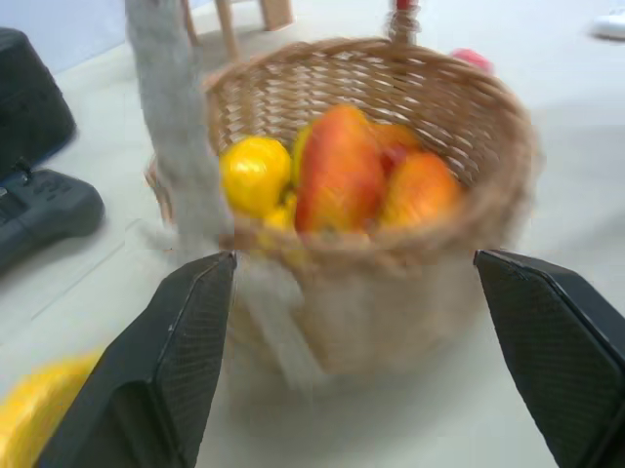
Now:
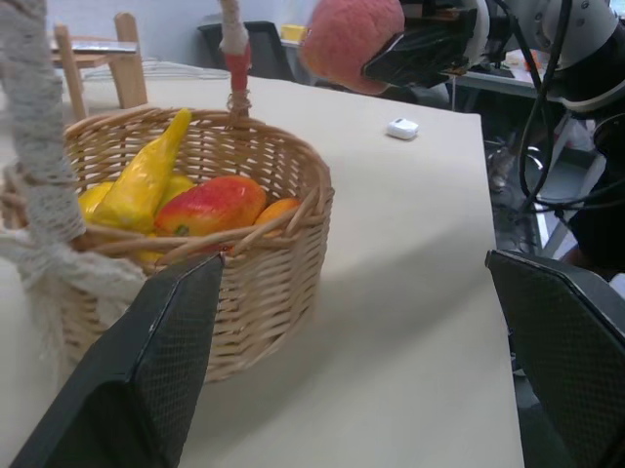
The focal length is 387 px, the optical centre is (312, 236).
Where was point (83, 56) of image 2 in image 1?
out of view
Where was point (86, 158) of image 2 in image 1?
[231, 110]
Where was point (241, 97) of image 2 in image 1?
[404, 19]
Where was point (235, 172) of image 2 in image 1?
[392, 114]
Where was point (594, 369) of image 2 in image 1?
on the gripper
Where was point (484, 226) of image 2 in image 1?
out of view
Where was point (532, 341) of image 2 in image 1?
on the gripper
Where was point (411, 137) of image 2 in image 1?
out of view
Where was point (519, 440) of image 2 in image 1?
out of view
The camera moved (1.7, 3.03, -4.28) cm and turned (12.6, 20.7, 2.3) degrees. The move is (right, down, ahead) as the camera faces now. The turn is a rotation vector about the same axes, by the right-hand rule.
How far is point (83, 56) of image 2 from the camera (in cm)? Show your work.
Same point in image 1: out of view, so can't triangulate
Estimated depth ≈ 51.5 cm
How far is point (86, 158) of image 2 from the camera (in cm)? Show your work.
Same point in image 1: (231, 110)
Lens distortion: small
Without the rotation = (231, 110) rotated by (-12.6, -20.7, -2.3) degrees = (69, 194)
Shift in y = 194 - 158 = 36 px
Pixels from centre = 194 - 236 = -42 px
Depth = (focal length * move down - pixels from centre * move ahead) / shift = (387 * 3.03 - (-42) * (-4.28)) / 36 = (1172.61 - 179.76) / 36 = 992.85 / 36 = 27.6 cm
